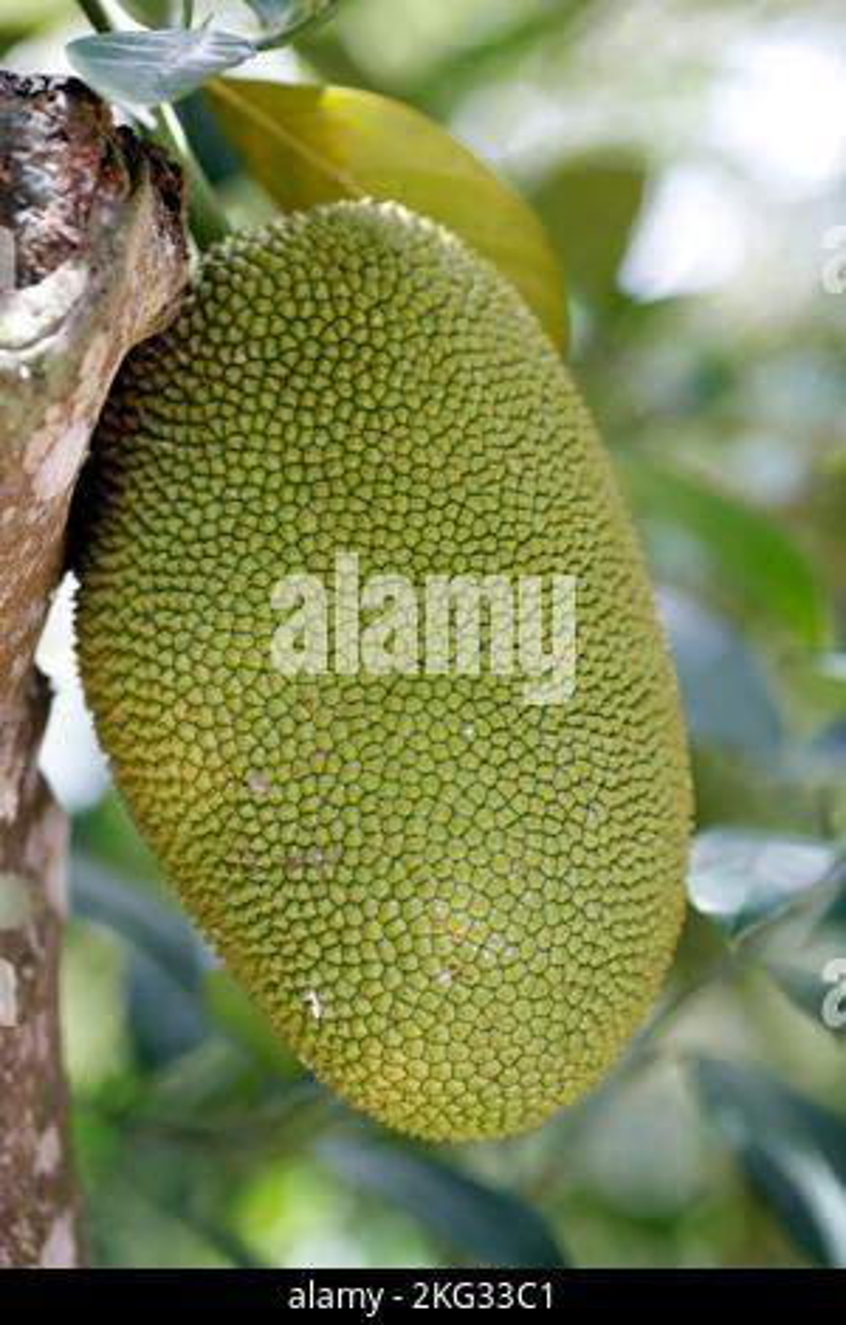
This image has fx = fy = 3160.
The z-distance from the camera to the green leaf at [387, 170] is 1246 mm.
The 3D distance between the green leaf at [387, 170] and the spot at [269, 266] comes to 104 mm.
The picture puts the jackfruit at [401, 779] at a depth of 1103 mm.
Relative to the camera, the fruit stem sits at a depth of 1180 mm.
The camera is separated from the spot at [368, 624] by 1111 mm.
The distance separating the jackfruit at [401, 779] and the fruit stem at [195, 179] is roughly 247 mm.
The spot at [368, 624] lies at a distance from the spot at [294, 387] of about 95 mm.
